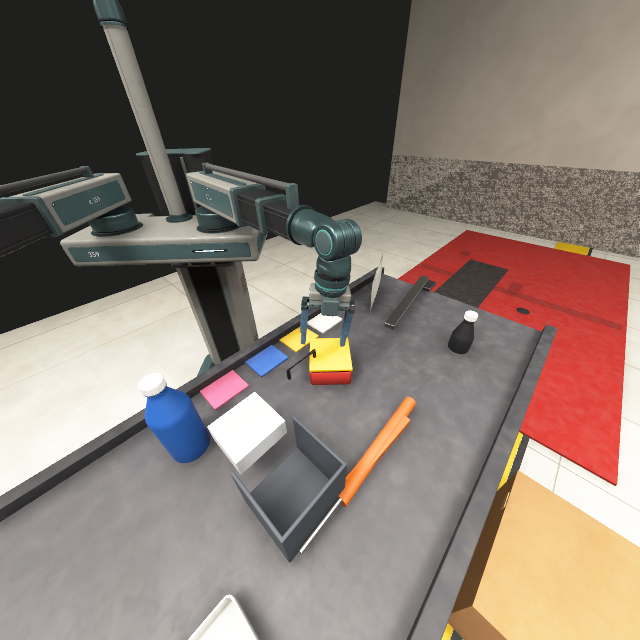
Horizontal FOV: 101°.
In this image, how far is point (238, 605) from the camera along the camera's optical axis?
0.370 meters

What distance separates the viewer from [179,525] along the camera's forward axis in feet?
1.534

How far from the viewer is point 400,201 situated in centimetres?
471.5

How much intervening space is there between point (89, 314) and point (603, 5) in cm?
563.2

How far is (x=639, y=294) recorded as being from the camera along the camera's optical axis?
247.5 centimetres

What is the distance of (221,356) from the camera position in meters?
1.443

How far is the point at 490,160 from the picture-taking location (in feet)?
11.784

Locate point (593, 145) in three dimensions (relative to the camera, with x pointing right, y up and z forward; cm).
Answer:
(304.1, 194.0, 292.1)

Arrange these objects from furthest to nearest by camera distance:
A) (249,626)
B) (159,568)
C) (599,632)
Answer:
(599,632)
(159,568)
(249,626)

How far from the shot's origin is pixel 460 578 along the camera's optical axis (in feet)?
1.265

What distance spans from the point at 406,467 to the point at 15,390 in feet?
8.206

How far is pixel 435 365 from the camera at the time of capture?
2.465 feet

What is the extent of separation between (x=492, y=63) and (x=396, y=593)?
4877mm

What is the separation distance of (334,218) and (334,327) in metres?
4.014

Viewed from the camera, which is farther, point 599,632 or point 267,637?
point 599,632

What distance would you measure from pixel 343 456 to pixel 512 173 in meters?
4.469

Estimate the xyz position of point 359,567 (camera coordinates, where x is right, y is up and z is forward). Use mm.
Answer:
(63, -395, 419)

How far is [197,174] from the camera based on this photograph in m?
0.784

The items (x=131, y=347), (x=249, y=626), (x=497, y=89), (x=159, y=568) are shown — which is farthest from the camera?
(x=497, y=89)

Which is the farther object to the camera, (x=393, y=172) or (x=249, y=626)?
(x=393, y=172)

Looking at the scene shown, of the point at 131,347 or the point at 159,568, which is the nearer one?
the point at 159,568

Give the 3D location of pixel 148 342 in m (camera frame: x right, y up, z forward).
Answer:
(-1.360, -0.178, 2.084)

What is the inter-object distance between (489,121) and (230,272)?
164.86 inches
